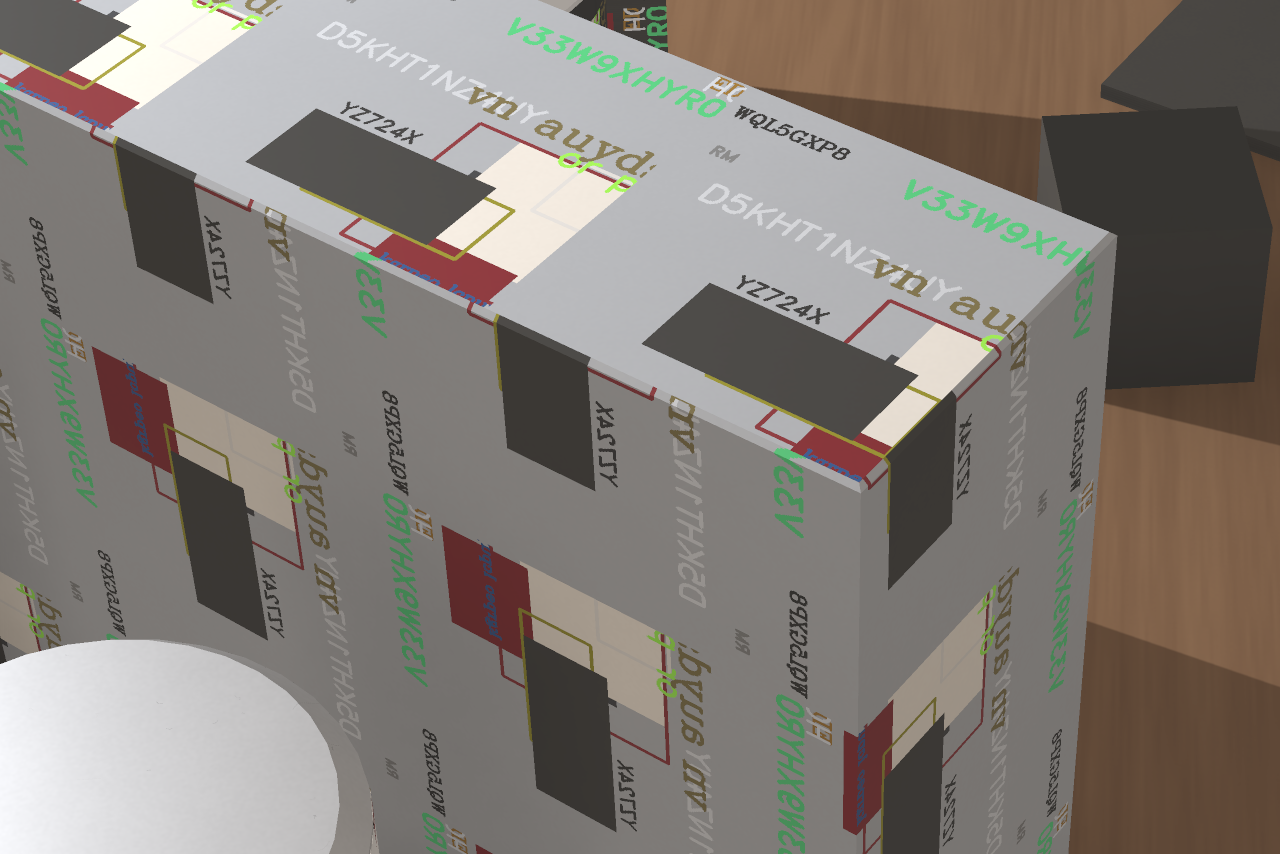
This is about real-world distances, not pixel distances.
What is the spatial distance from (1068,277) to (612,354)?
62mm

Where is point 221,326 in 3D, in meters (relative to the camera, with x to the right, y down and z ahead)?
(-0.060, -0.015, 0.468)

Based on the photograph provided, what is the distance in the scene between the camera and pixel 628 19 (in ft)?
2.217

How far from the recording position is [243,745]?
17.08 inches

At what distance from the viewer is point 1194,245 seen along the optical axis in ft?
2.042

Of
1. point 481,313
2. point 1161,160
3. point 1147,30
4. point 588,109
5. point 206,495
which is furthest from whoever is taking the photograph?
point 1147,30

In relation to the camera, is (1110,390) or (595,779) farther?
(1110,390)

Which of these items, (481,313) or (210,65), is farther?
(210,65)

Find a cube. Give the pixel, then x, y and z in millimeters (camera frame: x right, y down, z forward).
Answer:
(1169,237), at (101, -36, 621)

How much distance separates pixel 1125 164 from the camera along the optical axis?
63.6 cm

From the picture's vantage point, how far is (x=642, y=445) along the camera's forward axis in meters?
0.422

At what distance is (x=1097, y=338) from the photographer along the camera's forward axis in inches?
17.47

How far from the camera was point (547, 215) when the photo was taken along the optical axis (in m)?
0.442

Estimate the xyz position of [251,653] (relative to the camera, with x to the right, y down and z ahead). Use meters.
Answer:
(-0.062, 0.036, 0.518)

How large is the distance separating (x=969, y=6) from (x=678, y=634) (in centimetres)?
33.8

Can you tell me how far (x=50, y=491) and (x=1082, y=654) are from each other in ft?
0.557

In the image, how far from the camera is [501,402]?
0.436 metres
